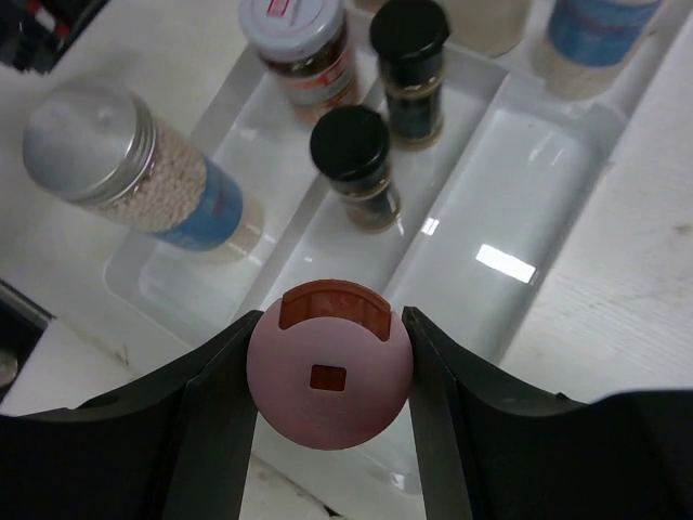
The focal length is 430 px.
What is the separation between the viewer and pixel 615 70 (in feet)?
0.89

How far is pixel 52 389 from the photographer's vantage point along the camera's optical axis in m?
0.33

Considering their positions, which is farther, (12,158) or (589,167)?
(12,158)

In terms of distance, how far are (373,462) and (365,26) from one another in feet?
1.02

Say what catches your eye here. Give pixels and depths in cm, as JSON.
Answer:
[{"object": "pink-capped jar", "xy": [330, 377], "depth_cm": 10.9}]

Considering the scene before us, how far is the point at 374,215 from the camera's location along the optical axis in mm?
269

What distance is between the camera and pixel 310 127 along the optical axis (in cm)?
33.3

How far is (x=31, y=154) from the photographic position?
183 mm

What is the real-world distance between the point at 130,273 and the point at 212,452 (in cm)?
28.6

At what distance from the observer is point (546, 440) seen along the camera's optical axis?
46 mm

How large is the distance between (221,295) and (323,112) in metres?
0.15

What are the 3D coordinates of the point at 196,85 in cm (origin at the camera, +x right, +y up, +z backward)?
(-13.1, 15.4, -36.4)

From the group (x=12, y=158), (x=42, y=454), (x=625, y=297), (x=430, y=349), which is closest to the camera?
(x=42, y=454)

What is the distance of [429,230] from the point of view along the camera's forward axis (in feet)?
0.98

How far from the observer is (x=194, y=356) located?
0.327 ft

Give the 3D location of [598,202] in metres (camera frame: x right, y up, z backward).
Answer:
(0.169, 0.042, -0.286)

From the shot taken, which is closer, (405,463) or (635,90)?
(405,463)

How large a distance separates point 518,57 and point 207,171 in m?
0.24
